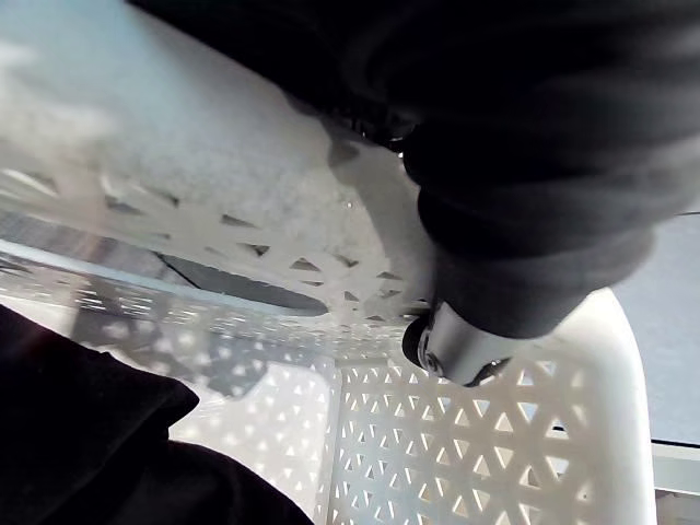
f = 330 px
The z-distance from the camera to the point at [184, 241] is 8 cm.
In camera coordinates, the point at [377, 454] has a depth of 22 cm.
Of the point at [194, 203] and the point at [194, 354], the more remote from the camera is the point at [194, 354].
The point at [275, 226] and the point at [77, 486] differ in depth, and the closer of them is the point at [275, 226].
